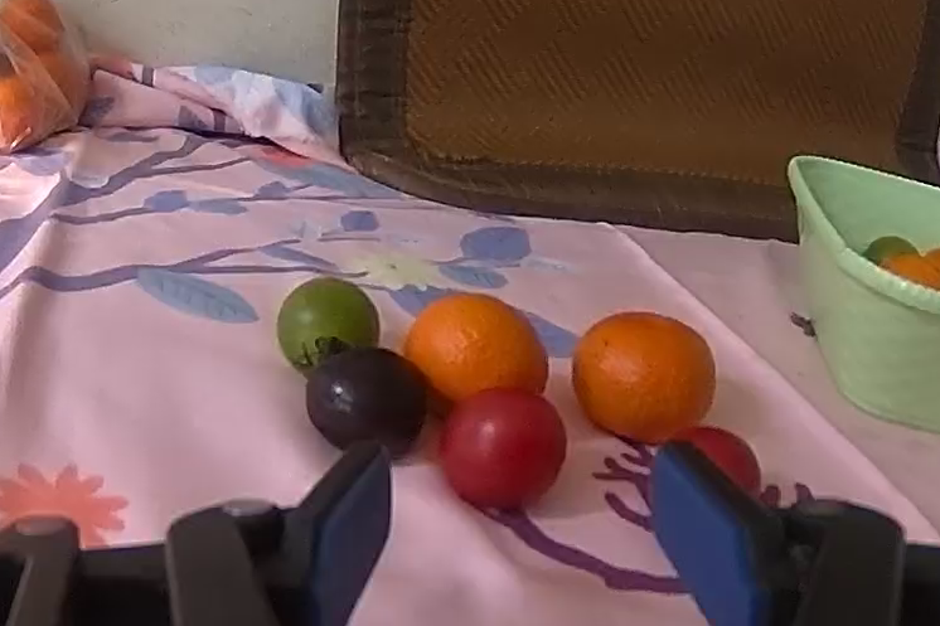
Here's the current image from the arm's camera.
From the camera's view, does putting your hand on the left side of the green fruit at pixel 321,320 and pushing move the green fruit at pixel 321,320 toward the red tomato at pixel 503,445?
yes
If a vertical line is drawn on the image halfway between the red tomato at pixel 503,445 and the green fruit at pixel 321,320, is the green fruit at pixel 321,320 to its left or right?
left
